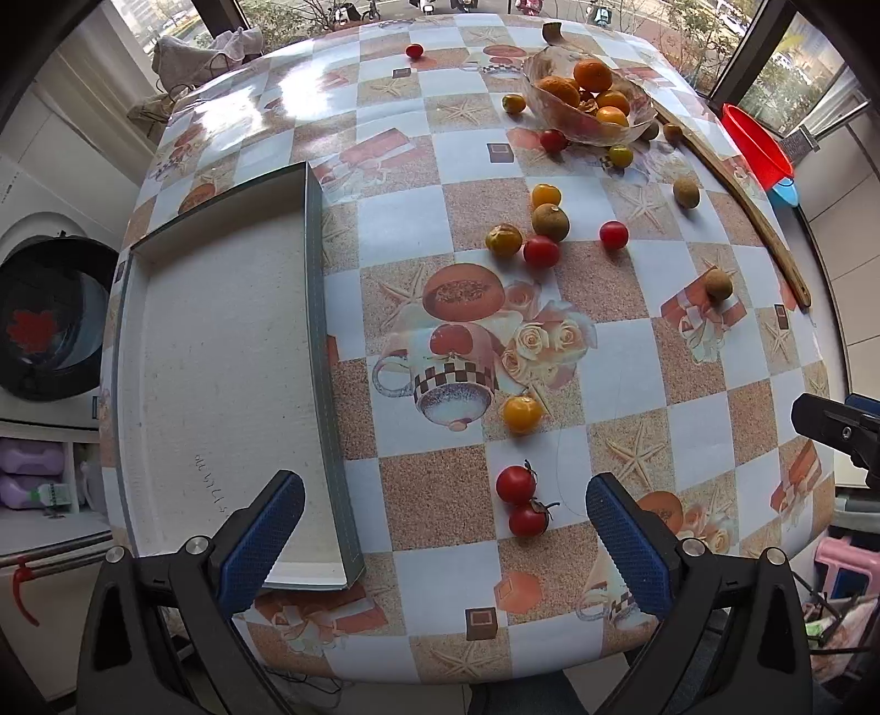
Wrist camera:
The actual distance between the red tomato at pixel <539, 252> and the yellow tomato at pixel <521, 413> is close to 0.101 m.
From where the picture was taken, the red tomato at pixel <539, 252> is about 0.198 m away.
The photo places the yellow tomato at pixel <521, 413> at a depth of 0.185 m.
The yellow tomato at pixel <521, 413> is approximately 0.022 m in width.
